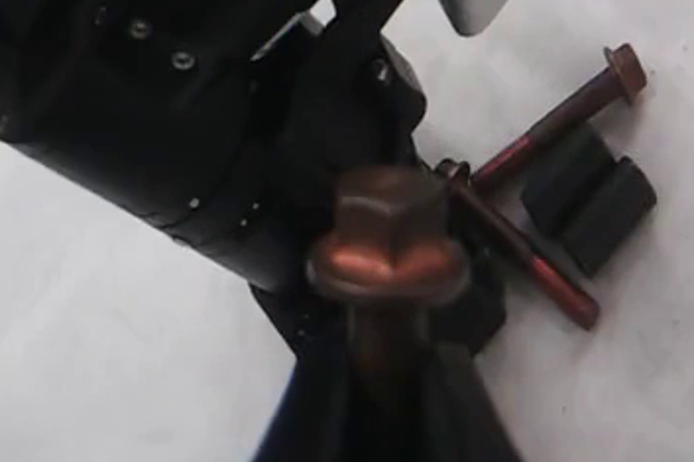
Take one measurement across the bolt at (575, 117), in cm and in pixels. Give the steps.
Actual span ≈ 6.7 cm
Endpoints: (494, 193), (638, 59)
Apparent span = √((638 − 494)² + (193 − 59)²) = 197 px
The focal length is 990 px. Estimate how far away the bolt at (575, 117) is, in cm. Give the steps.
Depth = focal length × actual span / apparent span = 990 × 6.7 / 197 = 33.7 cm
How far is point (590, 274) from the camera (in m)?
0.323
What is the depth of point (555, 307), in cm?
33.1
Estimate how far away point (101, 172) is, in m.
0.210
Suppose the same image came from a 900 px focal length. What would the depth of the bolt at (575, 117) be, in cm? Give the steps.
Depth = focal length × actual span / apparent span = 900 × 6.7 / 197 = 30.6 cm
